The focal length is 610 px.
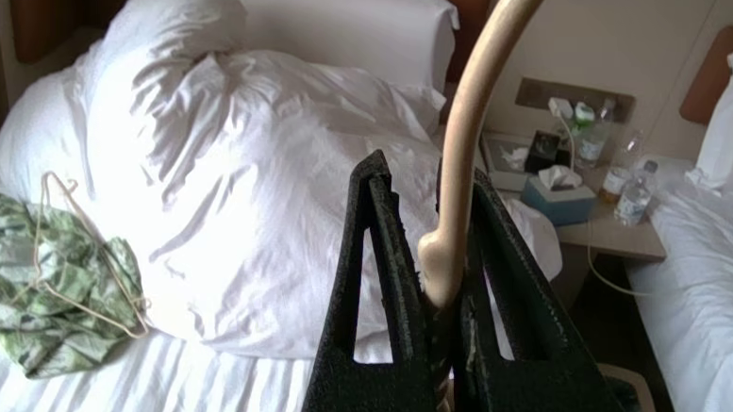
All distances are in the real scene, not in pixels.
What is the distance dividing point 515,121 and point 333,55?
658 mm

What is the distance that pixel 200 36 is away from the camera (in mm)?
1115

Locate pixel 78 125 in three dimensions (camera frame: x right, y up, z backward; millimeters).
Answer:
(-555, 155, -1176)

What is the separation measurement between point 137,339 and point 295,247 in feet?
1.06

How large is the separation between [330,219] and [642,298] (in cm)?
105.2

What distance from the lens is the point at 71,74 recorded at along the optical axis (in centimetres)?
126.9

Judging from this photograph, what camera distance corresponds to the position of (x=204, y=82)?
1061 millimetres

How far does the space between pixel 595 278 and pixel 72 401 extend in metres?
1.45

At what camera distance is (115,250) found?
3.507 feet

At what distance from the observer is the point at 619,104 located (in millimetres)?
1795

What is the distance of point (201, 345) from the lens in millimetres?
1063

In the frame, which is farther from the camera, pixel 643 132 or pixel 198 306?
pixel 643 132

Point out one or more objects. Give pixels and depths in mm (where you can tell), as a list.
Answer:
- cream hanger [487, 53]
- rumpled duvet [240, 175]: 1013 mm
- nightstand [600, 223]: 1667 mm

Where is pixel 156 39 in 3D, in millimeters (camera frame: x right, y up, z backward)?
(-368, 291, -1062)

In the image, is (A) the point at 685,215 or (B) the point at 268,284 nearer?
(B) the point at 268,284

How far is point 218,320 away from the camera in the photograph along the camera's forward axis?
101.5 cm

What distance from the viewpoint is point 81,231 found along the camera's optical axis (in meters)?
1.09
